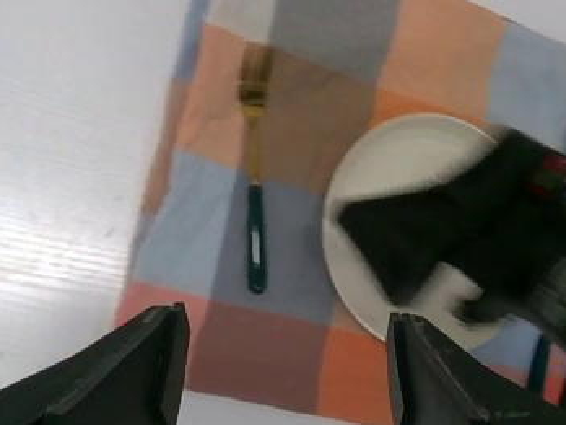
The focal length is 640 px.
To bring the tool in line with the fork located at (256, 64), nudge it left.
In the gripper's forward direction, the gap from the tips to the plate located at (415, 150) measures 12.9 in.
With respect to the fingers, the plate is located on the right.
Along where the gripper points, the separation between its tips and the fork is 13.6 in.
